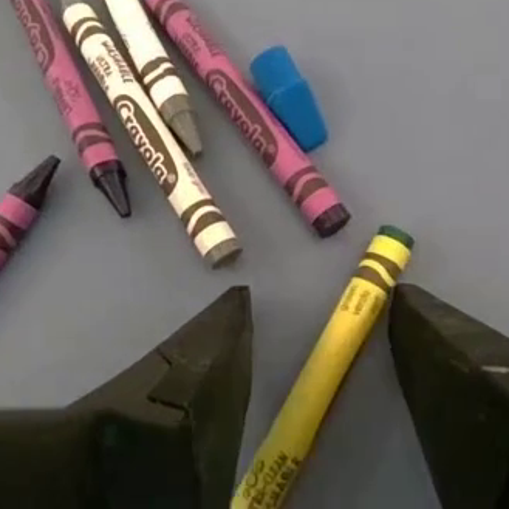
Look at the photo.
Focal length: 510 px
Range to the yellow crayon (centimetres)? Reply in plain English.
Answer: Close to 10.3cm.
